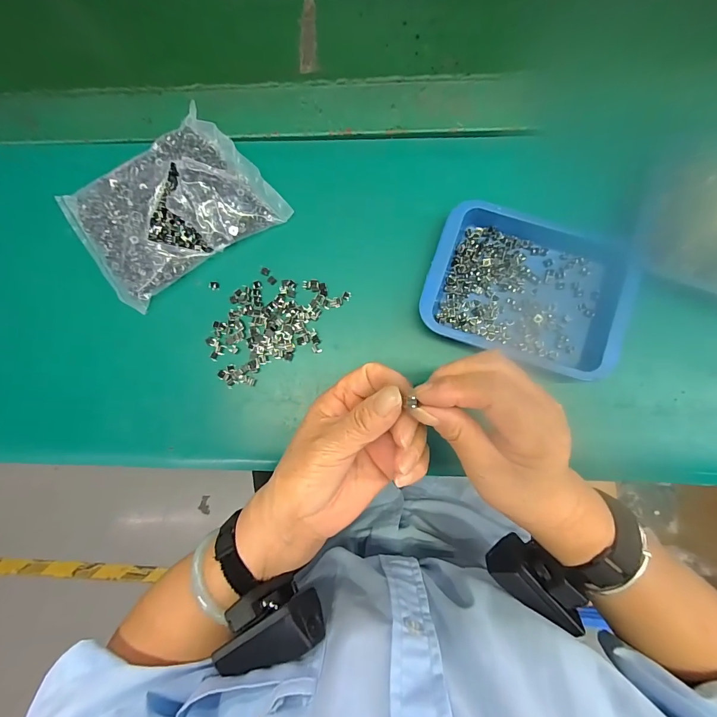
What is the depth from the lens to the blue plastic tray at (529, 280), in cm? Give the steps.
Opposite edges: (431, 261), (628, 323)
Actual size across the view ≈ 17.1 cm
Size in the image = √((628 − 431)² + (323 − 261)²) = 207 px
Focal length ≈ 360 px
Depth = focal length × actual size / size in the image = 360 × 17.1 / 207 = 29.7 cm
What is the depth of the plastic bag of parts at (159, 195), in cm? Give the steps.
Opposite edges: (103, 276), (257, 167)
Actual size across the view ≈ 16.5 cm
Size in the image = √((257 − 103)² + (276 − 167)²) = 189 px
Depth = focal length × actual size / size in the image = 360 × 16.5 / 189 = 31.4 cm
